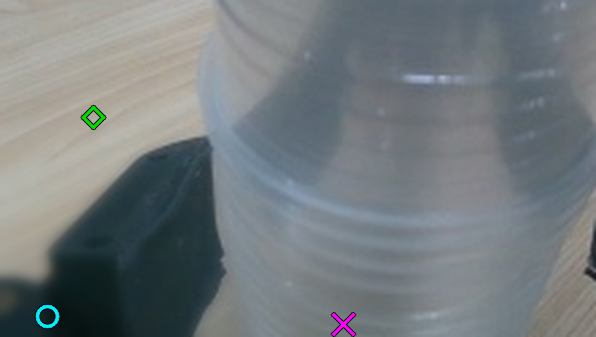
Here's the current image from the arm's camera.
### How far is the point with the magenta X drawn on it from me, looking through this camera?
10.9 cm

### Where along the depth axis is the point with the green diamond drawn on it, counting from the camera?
25.7 cm

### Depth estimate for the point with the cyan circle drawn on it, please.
6.7 cm

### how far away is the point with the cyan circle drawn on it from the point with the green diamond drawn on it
20.3 cm

